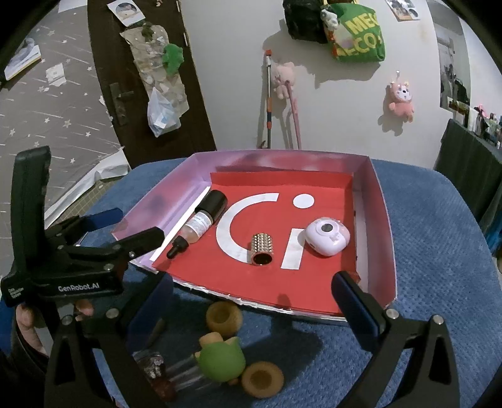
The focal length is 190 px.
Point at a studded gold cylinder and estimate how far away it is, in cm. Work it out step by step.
Position in the image: (263, 249)
Edge pixels: (261, 233), (261, 265)
Size in pixels = 265 - 233 = 32 px
True size ~ 3.7 cm
Depth = focal length * true size / size in pixels = 190 * 3.7 / 32 = 22.0 cm
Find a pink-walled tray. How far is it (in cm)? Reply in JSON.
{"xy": [376, 201], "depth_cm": 18.4}
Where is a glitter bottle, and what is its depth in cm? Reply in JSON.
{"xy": [157, 370], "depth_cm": 12.1}
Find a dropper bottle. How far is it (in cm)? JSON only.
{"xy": [201, 223], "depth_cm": 26.3}
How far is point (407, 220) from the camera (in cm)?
21.8
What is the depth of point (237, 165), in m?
0.335
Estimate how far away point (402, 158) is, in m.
0.999
